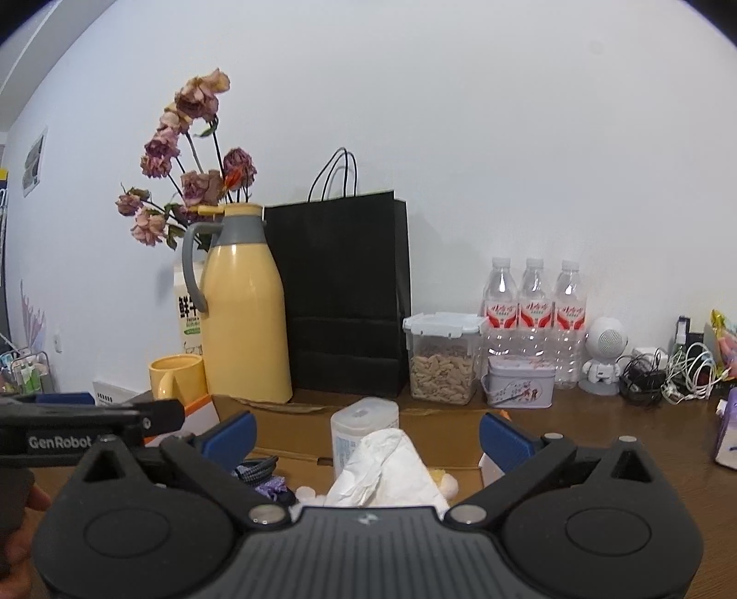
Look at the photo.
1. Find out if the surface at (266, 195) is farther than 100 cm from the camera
No.
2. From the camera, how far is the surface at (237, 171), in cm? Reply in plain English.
The surface at (237, 171) sits 44.5 cm from the camera.
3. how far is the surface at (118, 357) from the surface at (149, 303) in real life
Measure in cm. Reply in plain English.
Measured in 3D, the distance from the surface at (149, 303) to the surface at (118, 357) is 29.6 cm.
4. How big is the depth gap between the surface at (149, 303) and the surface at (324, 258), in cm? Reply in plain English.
Relative to the surface at (324, 258), the surface at (149, 303) is further back by 28.1 cm.
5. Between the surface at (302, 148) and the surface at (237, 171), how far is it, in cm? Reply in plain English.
The segment joining the surface at (237, 171) and the surface at (302, 148) has a length of 23.5 cm.
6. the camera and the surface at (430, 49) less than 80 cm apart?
Yes.
